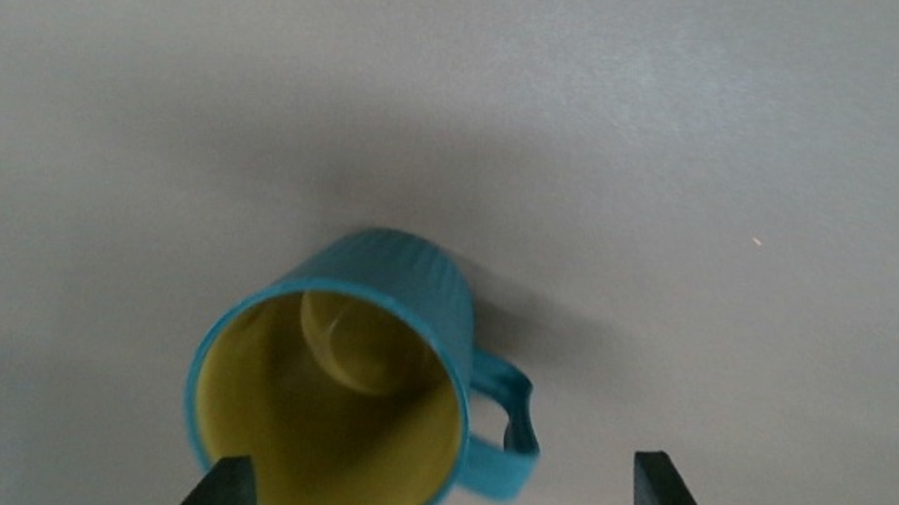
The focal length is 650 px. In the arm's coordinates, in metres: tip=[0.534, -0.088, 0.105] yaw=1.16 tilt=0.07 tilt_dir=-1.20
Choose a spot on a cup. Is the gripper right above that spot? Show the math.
Cup: pixel (337, 377)
Where the gripper would land: (456, 409)
Gap right in the image ≈ -0.058 m
Gap up in the image ≈ -0.022 m (measured in the arm's xy plane; from this camera angle, the point appears above the landing spot)
Image right, in the arm's axes = (cos(yaw), sin(yaw)) = (cos(1.16), sin(1.16)) = (0.399, 0.917)
Image up, in the arm's axes = (-sin(yaw), cos(yaw)) = (-0.917, 0.399)
Move = gap right × image right + gap up × image up = -0.058 × (0.399, 0.917) + (-0.022) × (-0.917, 0.399) = (-0.003, -0.062) m
Target = tip + move = (0.534, -0.088) + (-0.003, -0.062) = (0.531, -0.150) m
Distance to move = √((-0.003)² + (-0.062)²) = 0.062 m
Lined up (within 0.02 m)? 0.062 ≥ 0.02, so no
